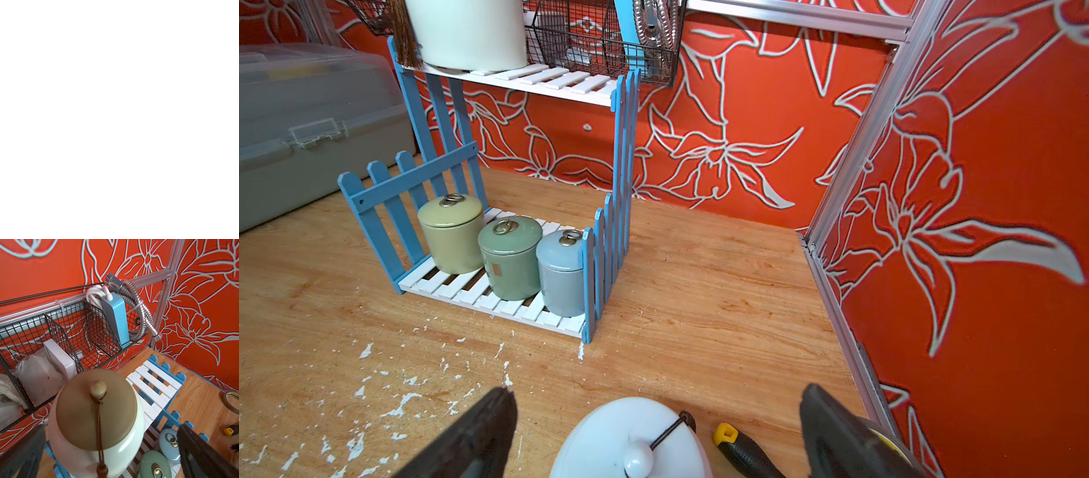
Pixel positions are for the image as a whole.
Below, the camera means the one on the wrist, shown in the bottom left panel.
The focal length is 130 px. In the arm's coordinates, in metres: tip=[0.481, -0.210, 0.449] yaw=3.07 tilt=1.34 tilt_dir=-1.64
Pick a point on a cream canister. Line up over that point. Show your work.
Cream canister: at (93, 426)
Where the gripper would land: (109, 458)
Gap right in the picture ~ -0.017 m
Gap up in the picture ~ 0.022 m
Picture right, in the arm's axes = (cos(yaw), sin(yaw)) = (cos(3.07), sin(3.07)) = (-0.997, 0.072)
Picture up, in the arm's axes = (-sin(yaw), cos(yaw)) = (-0.072, -0.997)
Move = gap right * picture right + gap up * picture up = -0.017 * (-0.997, 0.072) + 0.022 * (-0.072, -0.997) = (0.015, -0.023) m
Target = tip + move = (0.481, -0.210) + (0.015, -0.023) = (0.496, -0.233) m
Length of the move = sqrt(0.015**2 + (-0.023)**2) = 0.027 m
Lined up already (within 0.02 m)? 0.027 >= 0.02, so no
